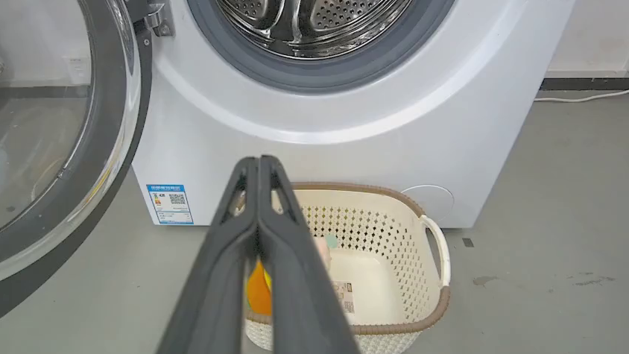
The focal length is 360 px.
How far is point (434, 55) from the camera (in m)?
0.48
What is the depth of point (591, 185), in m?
0.77
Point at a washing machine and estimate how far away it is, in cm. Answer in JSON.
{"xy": [362, 53], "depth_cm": 50.3}
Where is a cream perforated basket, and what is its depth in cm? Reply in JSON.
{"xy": [381, 256], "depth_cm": 64.2}
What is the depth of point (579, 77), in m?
1.02
